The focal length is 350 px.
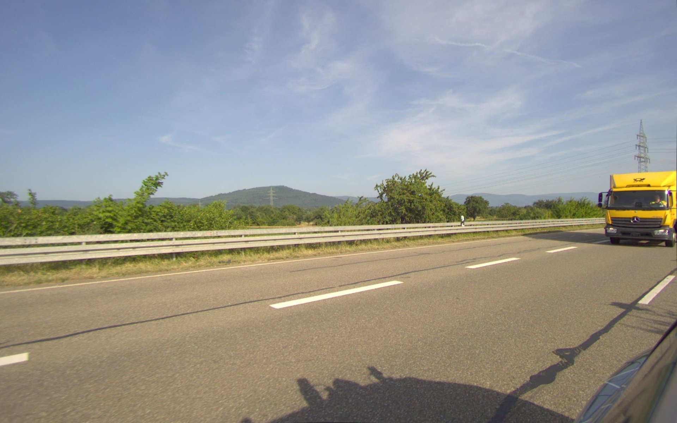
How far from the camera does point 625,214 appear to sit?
1582cm

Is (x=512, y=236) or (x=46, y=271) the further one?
(x=512, y=236)

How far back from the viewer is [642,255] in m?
11.9

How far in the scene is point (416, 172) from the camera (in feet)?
125

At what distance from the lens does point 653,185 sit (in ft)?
50.1

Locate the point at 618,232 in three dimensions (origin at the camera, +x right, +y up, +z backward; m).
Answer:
(13.02, -1.10, -16.03)

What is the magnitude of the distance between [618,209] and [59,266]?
2092cm

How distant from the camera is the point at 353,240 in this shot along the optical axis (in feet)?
45.4

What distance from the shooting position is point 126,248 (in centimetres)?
850

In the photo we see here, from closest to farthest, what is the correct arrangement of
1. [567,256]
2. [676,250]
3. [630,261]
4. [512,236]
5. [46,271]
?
[46,271]
[630,261]
[567,256]
[676,250]
[512,236]

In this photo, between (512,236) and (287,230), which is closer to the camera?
(287,230)

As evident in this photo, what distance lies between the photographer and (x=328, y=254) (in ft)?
37.8

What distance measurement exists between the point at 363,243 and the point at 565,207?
3764 centimetres

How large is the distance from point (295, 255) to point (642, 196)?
16.8 metres

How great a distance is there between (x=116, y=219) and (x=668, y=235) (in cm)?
2155

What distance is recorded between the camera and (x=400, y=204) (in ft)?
138

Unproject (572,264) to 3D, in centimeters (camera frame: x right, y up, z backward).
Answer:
(666, -152, -979)

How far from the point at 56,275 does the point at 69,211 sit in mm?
7178

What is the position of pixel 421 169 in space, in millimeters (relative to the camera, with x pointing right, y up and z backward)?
(9666, 4090, -38653)

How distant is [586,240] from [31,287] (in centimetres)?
2084

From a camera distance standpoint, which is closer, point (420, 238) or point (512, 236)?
point (420, 238)

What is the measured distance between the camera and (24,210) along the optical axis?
10.8 metres

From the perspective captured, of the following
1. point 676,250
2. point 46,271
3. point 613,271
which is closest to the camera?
point 46,271
